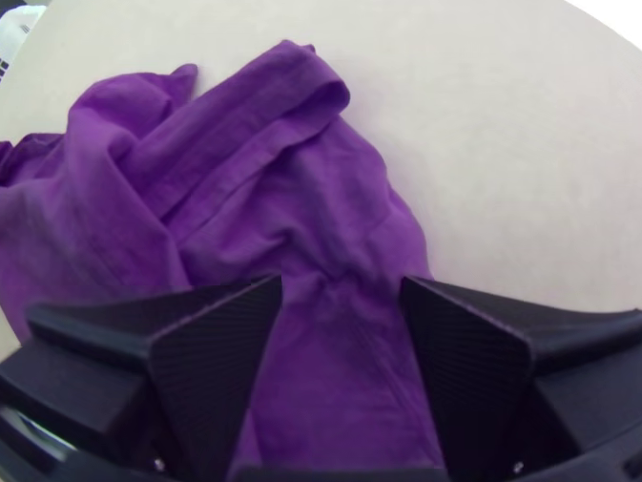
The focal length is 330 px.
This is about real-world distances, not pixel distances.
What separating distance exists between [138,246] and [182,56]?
0.501 feet

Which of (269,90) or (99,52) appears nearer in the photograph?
(269,90)

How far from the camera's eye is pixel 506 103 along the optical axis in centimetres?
15.1

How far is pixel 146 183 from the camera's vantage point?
0.404 feet

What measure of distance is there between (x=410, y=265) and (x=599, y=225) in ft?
0.401

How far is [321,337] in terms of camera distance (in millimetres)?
141

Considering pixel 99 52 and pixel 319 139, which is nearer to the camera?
pixel 319 139

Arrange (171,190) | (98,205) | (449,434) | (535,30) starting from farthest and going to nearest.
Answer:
1. (535,30)
2. (171,190)
3. (98,205)
4. (449,434)

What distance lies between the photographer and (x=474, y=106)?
154mm

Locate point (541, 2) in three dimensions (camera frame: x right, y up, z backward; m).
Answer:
(0.160, 0.168, -0.149)

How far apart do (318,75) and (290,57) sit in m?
0.014

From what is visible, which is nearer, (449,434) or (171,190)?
(449,434)

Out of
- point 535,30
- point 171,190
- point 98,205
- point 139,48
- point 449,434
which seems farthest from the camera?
point 139,48

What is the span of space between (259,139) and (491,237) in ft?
0.389

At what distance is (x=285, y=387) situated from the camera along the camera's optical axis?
0.143m

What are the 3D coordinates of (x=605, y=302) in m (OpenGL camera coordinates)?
(0.157, -0.041, -0.131)

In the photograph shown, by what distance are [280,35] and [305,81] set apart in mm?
86

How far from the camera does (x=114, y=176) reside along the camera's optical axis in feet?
0.348

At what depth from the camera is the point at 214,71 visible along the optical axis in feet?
0.599

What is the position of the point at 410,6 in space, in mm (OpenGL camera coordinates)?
(56, 149, -165)

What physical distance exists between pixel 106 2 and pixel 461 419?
1.389 feet

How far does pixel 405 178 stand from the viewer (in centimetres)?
15.7

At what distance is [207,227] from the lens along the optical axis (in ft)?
0.422
